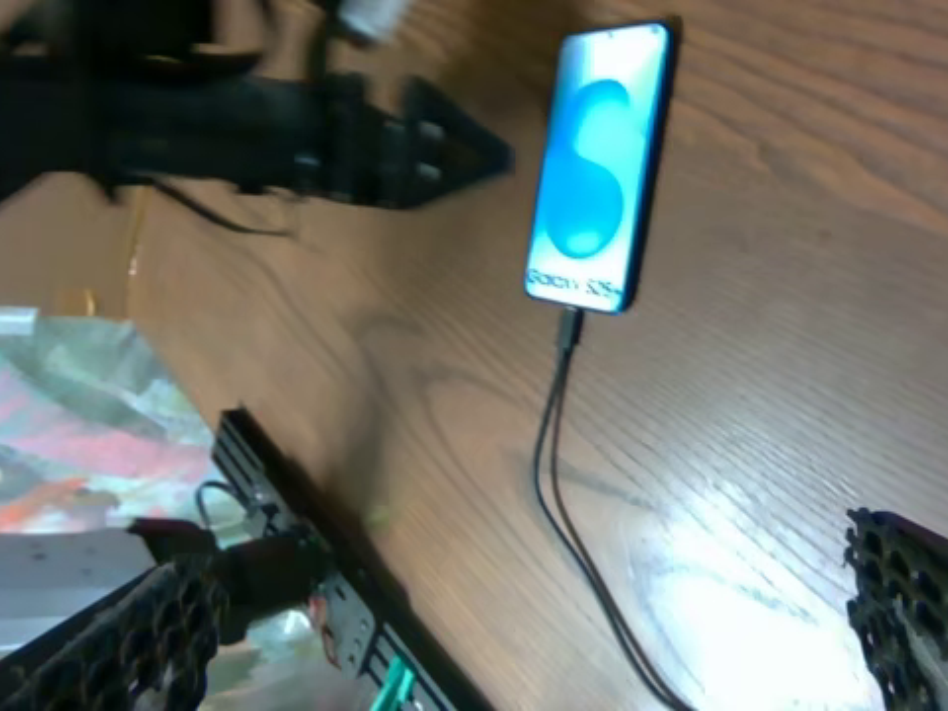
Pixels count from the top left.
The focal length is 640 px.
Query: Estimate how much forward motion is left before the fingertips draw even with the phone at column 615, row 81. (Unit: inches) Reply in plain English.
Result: The gripper's remaining advance to be level with the phone at column 615, row 81 is 12.3 in.
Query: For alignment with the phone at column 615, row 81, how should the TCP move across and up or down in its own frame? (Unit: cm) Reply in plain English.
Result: To line the gripper up with the phone at column 615, row 81 in its own frame, it should move 5.6 cm to the right and 6.0 cm up.
